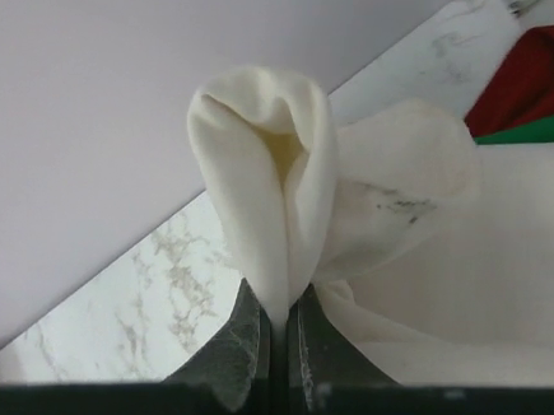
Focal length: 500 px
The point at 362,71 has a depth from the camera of 14.5 inches.
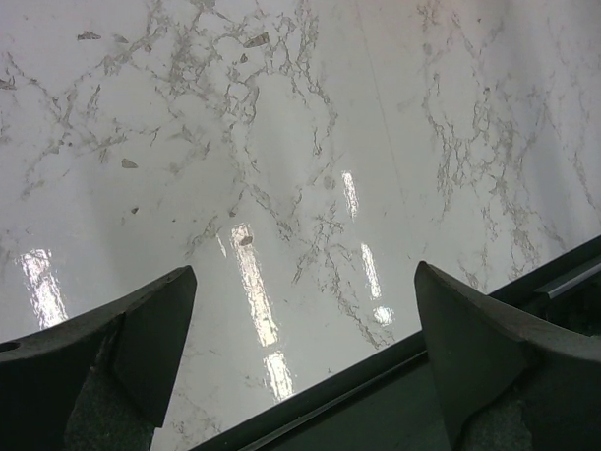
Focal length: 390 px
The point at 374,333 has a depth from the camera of 14.4 inches.
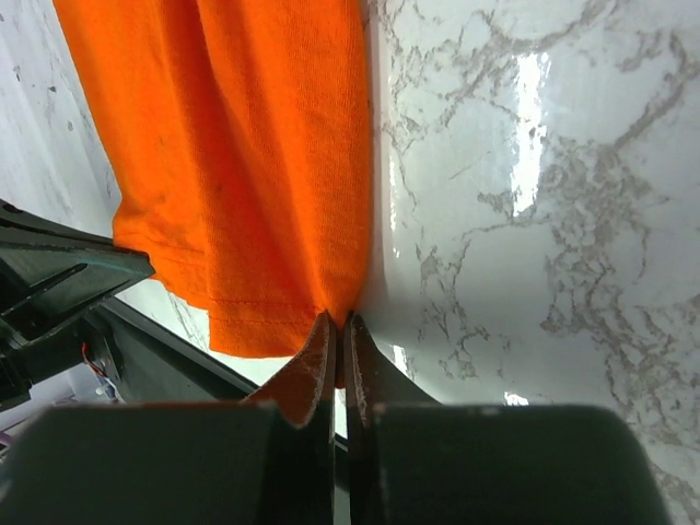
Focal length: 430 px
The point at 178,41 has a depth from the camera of 5.9 inches.
